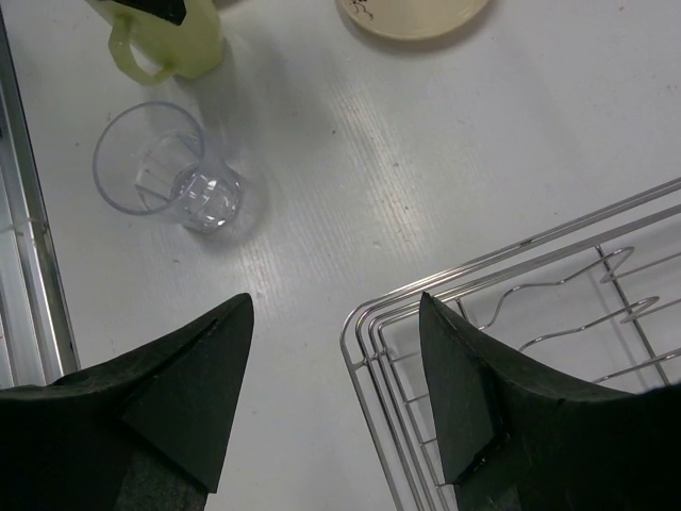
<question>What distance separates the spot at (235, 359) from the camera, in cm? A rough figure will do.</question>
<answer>Close to 13cm.</answer>
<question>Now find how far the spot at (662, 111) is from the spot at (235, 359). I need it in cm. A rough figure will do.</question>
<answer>39cm</answer>
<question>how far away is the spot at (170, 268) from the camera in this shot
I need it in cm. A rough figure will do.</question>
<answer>Estimated at 37cm.</answer>
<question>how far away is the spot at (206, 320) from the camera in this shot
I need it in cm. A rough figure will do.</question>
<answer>Around 12cm.</answer>
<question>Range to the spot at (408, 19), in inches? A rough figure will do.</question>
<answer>About 15in.</answer>
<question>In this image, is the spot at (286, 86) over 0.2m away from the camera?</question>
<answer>Yes</answer>
